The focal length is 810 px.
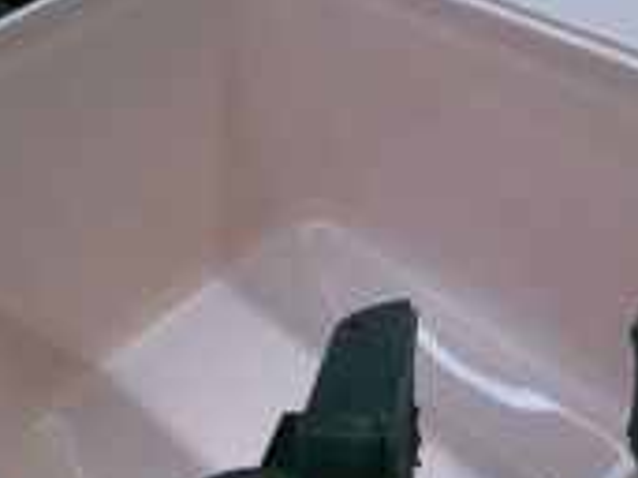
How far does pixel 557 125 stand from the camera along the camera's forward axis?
20.5 centimetres

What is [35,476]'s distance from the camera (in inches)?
11.27

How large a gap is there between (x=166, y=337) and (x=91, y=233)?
0.052 meters

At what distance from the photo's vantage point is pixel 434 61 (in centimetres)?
23.3

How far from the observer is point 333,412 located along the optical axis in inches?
2.97

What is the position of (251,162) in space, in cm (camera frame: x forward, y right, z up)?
(32.1, -2.4, 2.8)

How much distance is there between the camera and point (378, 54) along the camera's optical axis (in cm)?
25.3

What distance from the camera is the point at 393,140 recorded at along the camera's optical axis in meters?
0.275

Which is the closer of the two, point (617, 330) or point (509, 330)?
point (617, 330)

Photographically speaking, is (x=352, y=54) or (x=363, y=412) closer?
(x=363, y=412)

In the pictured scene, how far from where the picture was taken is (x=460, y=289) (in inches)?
11.63

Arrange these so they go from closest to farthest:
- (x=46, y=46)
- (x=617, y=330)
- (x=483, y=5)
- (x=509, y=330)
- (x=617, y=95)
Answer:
(x=617, y=95)
(x=483, y=5)
(x=617, y=330)
(x=46, y=46)
(x=509, y=330)

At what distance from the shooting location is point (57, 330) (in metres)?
0.300

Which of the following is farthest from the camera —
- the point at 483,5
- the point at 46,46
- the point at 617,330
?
the point at 46,46

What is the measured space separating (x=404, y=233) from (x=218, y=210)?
0.239 ft

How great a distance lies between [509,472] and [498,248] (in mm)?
73

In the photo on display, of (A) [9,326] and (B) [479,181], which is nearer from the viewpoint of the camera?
(B) [479,181]

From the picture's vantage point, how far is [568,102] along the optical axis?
0.197m

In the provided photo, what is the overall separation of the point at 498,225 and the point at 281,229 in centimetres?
11.6

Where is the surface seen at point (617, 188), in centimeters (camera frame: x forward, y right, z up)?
(19.9, 7.6, 1.3)

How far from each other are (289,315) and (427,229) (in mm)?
65

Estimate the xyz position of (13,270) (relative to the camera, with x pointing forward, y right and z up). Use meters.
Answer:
(0.279, -0.096, -0.011)

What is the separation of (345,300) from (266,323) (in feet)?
0.101
